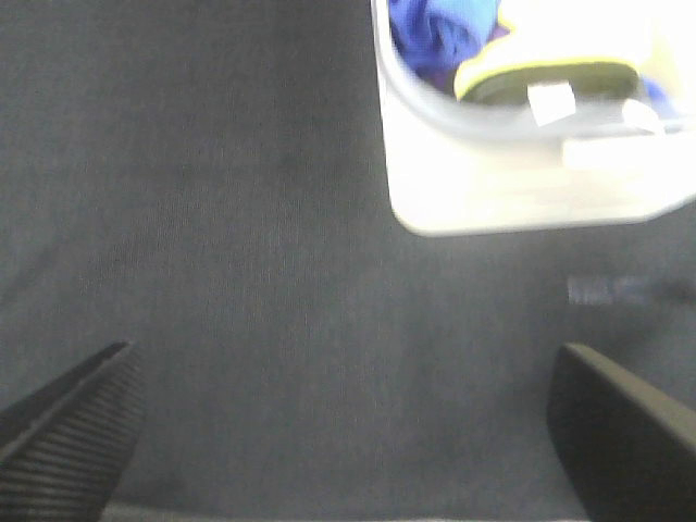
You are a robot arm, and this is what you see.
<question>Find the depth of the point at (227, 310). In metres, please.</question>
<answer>0.406 metres.</answer>
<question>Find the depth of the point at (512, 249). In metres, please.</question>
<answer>0.410 metres.</answer>
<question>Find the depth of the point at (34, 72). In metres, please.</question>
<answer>0.470 metres.</answer>
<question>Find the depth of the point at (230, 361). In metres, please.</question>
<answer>0.395 metres.</answer>
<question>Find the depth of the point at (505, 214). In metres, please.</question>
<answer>0.372 metres.</answer>
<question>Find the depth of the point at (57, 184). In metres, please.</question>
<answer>0.440 metres.</answer>
